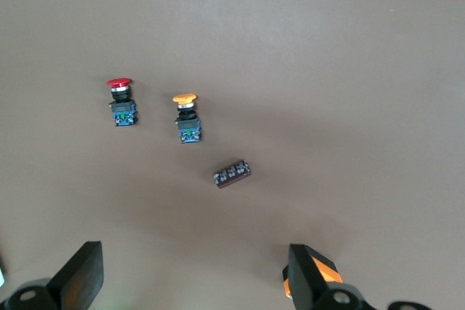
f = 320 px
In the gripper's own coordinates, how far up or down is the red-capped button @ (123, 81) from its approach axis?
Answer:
Up: 0.11 meters
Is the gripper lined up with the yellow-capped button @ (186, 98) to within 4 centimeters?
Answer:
No
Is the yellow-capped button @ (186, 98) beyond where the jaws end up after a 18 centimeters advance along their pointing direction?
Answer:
Yes
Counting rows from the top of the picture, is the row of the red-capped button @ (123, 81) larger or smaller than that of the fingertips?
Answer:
Smaller
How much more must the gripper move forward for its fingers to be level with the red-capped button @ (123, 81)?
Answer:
0.38 meters
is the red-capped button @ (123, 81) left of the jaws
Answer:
Yes
